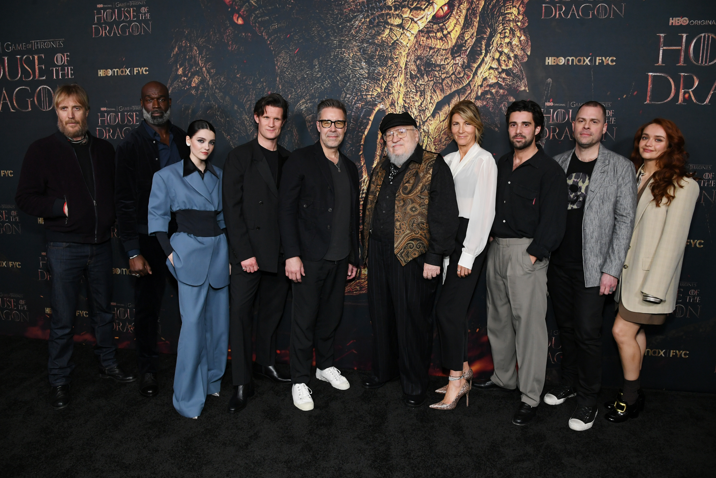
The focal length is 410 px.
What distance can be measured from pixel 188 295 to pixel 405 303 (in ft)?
4.70

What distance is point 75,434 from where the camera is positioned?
2.49m

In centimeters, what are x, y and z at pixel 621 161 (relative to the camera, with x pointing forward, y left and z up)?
(257, -167, 49)

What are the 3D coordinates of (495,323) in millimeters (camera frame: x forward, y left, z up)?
(2946, -995, -609)

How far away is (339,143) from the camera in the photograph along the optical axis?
283 cm

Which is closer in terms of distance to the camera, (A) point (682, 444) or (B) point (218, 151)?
(A) point (682, 444)

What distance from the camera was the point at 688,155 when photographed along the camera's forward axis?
271 cm

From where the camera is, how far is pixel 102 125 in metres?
3.70

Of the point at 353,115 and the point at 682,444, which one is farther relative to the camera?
the point at 353,115

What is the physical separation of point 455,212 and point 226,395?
2082 millimetres

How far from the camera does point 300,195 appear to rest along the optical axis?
2.77 metres

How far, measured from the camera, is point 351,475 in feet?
7.14

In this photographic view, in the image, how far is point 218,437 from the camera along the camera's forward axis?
8.11 ft

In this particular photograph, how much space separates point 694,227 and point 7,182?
5933mm

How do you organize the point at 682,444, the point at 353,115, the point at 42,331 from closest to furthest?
the point at 682,444, the point at 353,115, the point at 42,331

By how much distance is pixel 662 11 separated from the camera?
2.88m

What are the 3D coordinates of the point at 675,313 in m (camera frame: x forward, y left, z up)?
(3.07, -2.40, -0.56)

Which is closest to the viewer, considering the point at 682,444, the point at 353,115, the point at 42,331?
the point at 682,444

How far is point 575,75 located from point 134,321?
12.1ft

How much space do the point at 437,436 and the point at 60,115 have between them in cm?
338

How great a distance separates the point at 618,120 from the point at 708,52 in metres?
0.72

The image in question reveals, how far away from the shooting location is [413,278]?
2751mm

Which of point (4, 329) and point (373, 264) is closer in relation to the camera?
point (373, 264)
